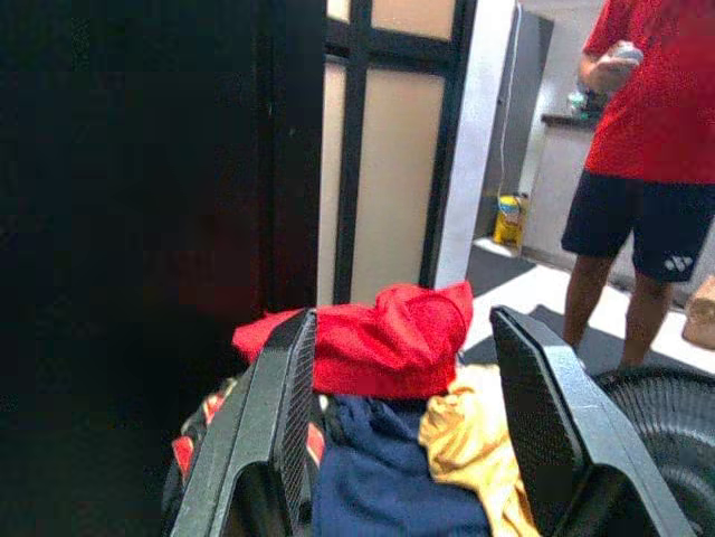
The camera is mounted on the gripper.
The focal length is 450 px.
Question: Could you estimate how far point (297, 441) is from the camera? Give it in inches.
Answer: 3.4 inches

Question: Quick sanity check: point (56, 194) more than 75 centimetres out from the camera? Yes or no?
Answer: no

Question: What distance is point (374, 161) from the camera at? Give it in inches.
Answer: 45.3 inches

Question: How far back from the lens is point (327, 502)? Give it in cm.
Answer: 40.0 centimetres

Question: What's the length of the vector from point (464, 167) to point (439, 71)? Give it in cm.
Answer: 29.3 centimetres

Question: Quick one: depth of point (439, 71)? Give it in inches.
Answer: 46.5 inches

